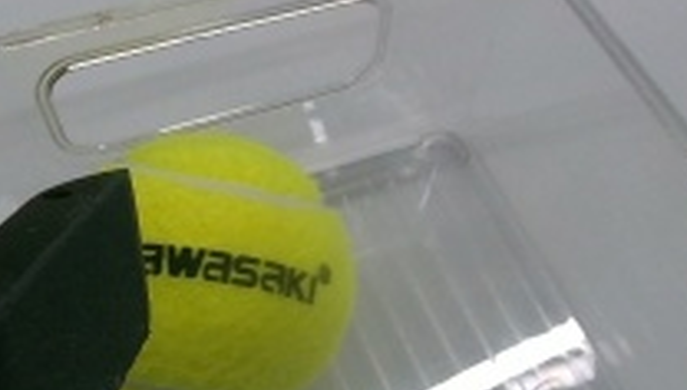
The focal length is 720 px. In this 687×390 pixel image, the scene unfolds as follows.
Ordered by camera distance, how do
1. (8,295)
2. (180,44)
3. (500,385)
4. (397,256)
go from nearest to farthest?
1. (8,295)
2. (500,385)
3. (397,256)
4. (180,44)

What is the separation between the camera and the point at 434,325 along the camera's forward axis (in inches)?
7.88

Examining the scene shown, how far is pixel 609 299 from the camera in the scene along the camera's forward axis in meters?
0.208

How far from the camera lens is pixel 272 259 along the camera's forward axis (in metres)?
0.139

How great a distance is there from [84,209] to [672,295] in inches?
7.09

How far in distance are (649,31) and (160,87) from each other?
0.183 metres

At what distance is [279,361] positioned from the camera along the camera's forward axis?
0.472 ft

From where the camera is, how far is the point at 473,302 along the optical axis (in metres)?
0.205

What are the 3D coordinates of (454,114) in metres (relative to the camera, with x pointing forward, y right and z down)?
(0.247, 0.038, -0.027)

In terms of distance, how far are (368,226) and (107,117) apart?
0.297 ft

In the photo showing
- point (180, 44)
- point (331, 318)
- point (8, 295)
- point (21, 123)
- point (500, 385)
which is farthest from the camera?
point (180, 44)

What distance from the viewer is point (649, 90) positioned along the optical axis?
0.831ft

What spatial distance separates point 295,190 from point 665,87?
6.82 inches

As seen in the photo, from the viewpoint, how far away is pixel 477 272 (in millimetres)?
211

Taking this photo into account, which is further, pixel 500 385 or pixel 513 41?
pixel 513 41

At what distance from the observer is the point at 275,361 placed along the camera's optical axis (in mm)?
143

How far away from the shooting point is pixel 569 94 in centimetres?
25.6

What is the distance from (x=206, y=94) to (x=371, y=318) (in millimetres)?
97

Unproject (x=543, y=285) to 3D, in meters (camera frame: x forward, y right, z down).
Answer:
(0.209, 0.060, 0.027)

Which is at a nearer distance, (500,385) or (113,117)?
(500,385)

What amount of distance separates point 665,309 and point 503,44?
0.114 meters

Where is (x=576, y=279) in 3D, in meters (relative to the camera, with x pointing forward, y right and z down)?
(0.211, 0.070, 0.025)

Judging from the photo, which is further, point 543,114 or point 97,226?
point 543,114
